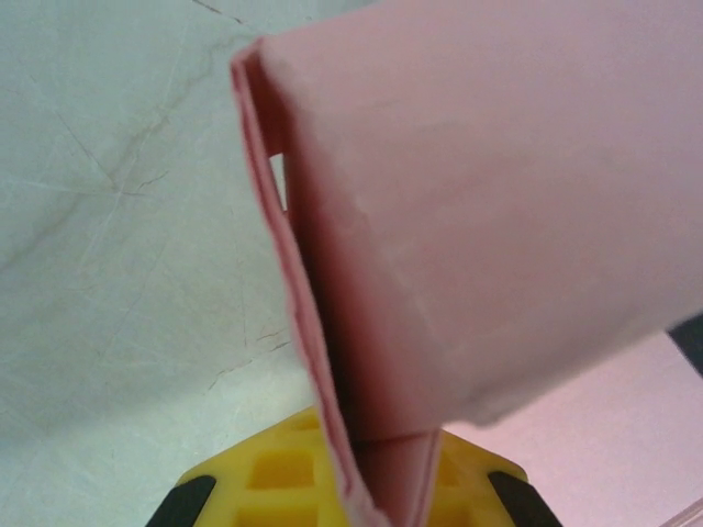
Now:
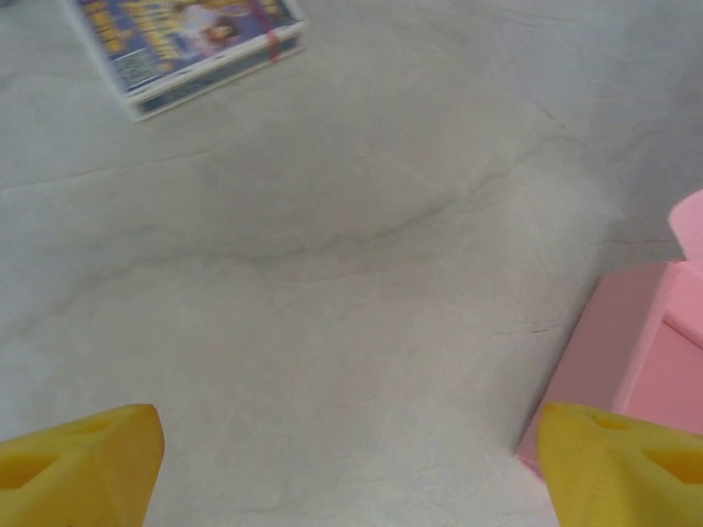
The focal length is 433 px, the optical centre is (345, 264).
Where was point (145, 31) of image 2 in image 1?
out of view
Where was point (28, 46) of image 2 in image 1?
out of view
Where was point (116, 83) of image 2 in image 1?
out of view
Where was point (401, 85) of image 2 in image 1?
out of view
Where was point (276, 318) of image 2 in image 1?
out of view
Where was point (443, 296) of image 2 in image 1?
[114, 354]
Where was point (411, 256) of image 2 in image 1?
[36, 313]
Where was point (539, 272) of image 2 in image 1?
[261, 258]
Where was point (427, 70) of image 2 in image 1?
out of view
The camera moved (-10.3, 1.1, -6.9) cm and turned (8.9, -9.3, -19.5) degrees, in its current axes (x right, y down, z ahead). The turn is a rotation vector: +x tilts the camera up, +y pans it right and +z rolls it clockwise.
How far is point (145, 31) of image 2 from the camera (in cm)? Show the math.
Match in image 1: out of view, so can't triangulate
Estimated depth ≈ 18.1 cm
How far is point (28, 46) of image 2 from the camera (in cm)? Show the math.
Match in image 1: out of view, so can't triangulate
Estimated depth ≈ 18.9 cm
